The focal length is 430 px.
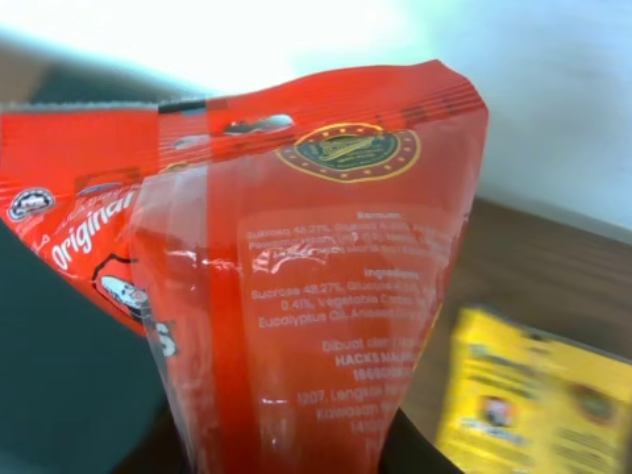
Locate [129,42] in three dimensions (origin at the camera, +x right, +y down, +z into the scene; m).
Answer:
(-0.147, -0.154, 0.323)

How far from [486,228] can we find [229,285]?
11.81 inches

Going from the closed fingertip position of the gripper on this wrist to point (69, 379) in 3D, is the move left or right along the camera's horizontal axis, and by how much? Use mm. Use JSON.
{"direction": "left", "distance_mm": 123}

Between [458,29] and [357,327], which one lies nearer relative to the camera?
[357,327]

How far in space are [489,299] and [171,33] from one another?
310 mm

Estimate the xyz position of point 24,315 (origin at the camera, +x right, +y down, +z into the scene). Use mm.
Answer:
(-169, 45, 231)

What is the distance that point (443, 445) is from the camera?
0.276 metres

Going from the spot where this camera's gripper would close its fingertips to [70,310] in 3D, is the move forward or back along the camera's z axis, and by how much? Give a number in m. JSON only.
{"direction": "forward", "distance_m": 0.149}

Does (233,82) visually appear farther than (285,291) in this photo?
Yes

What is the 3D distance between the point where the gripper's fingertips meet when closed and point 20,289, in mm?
224

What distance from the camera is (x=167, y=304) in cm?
7.1

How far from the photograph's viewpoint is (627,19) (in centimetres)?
24.9

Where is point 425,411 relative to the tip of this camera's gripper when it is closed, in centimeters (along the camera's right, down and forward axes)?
(8.2, 8.2, 19.8)

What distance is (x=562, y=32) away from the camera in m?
0.260

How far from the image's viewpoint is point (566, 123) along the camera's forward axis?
304mm

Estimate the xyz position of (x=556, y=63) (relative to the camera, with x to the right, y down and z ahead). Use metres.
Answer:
(0.147, -0.106, 0.274)

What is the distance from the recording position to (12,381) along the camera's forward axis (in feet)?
0.684

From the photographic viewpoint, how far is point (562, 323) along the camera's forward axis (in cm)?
32.0

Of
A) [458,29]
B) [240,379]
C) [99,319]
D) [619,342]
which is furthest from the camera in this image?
[619,342]

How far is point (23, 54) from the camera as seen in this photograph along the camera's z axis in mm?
323

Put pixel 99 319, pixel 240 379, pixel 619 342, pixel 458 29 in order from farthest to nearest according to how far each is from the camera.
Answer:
pixel 619 342, pixel 458 29, pixel 99 319, pixel 240 379

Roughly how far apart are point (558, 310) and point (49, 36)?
1.460 feet

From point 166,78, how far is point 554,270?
0.333 metres

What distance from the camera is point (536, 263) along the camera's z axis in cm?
33.1

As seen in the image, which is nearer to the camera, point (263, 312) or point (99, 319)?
point (263, 312)

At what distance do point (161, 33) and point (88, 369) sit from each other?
250mm

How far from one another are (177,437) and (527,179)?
34.1 cm
